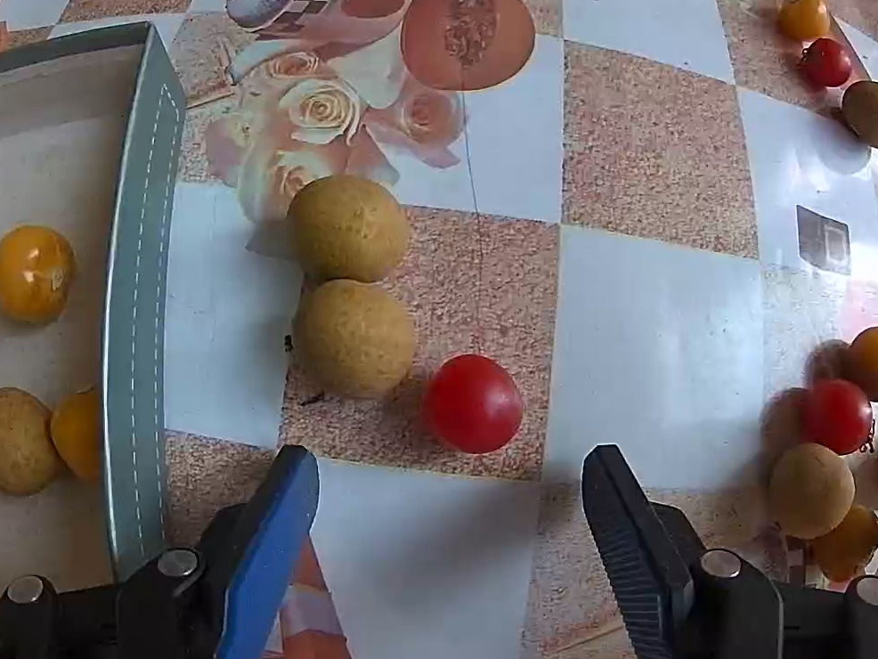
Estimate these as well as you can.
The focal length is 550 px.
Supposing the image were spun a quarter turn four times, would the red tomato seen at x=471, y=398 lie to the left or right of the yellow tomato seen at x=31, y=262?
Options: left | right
right
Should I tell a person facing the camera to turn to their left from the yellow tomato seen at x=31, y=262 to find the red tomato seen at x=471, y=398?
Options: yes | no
yes
